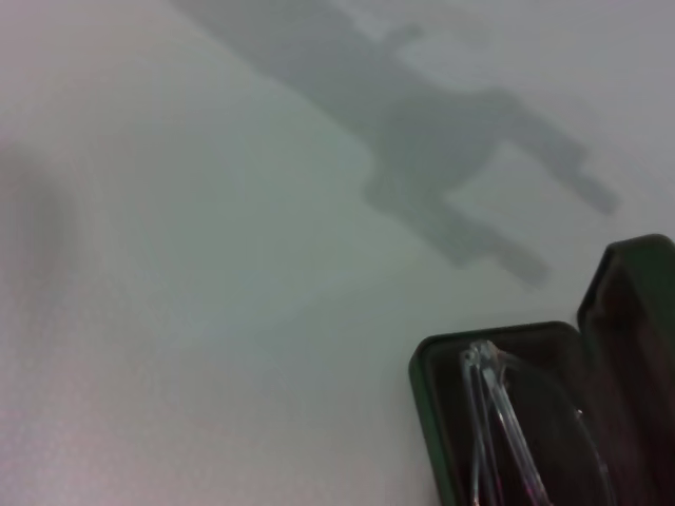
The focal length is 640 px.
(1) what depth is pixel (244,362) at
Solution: 23.4 centimeters.
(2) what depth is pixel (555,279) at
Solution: 27.5 centimeters.
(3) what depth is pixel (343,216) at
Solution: 27.5 centimeters.
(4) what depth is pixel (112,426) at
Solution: 21.4 centimeters.
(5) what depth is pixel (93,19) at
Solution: 31.3 centimeters.
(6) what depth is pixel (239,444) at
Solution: 21.8 centimeters.
